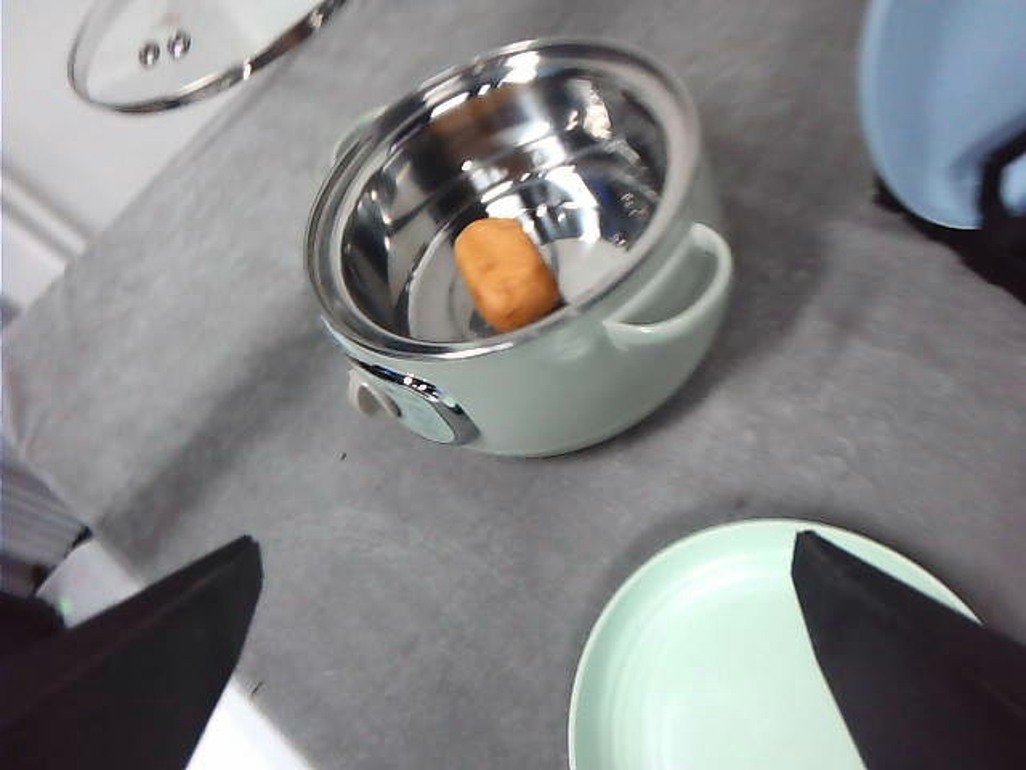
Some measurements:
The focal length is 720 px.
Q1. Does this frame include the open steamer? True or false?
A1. True.

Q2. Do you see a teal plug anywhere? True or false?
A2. False.

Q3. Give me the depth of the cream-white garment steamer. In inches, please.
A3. Not in the image.

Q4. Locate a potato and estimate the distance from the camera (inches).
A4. 508,273, 16.7 in

